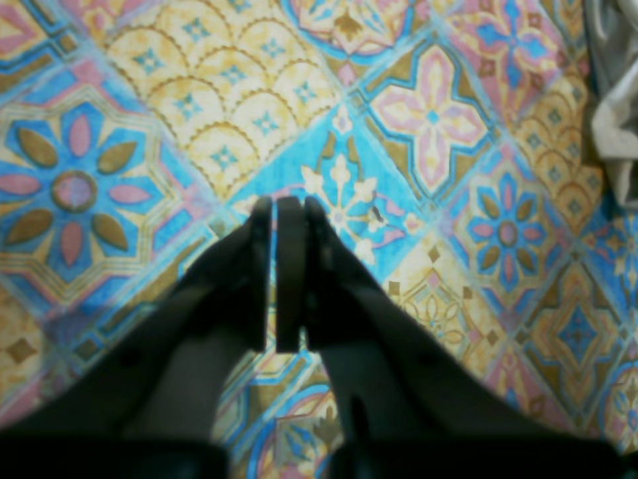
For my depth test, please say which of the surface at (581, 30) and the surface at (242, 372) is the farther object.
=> the surface at (581, 30)
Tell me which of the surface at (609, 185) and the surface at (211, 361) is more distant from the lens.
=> the surface at (609, 185)
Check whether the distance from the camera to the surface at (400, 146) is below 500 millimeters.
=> yep
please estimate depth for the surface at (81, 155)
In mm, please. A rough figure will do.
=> 146 millimeters
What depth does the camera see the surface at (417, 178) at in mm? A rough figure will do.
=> 218 millimeters
